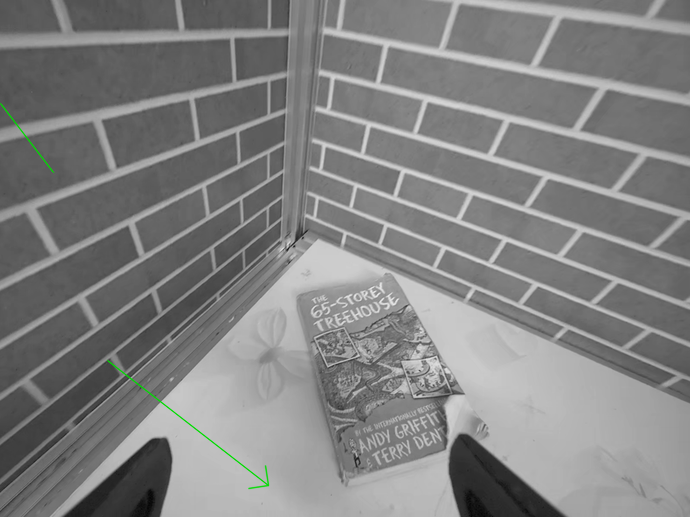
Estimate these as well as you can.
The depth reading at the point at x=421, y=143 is 39 cm.
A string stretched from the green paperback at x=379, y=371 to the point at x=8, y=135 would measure 32 cm.
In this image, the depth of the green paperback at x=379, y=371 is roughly 29 cm.
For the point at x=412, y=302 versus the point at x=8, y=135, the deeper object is the point at x=412, y=302.
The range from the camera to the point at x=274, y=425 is 26 cm.
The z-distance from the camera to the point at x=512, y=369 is 37 cm.
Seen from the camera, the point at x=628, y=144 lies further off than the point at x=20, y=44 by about 17 cm.
